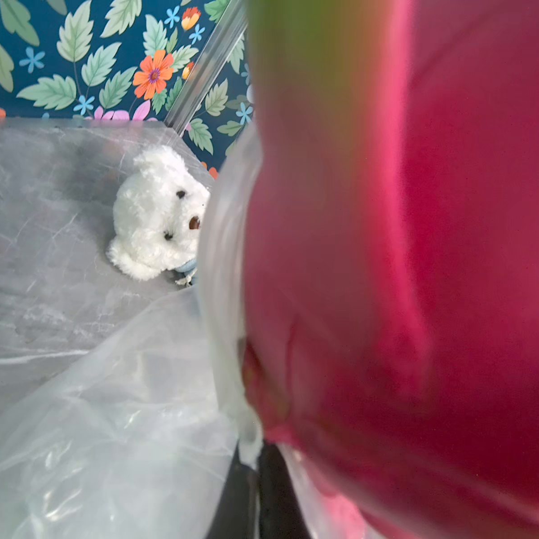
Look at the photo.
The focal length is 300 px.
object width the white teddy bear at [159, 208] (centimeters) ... 10
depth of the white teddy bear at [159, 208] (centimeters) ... 33
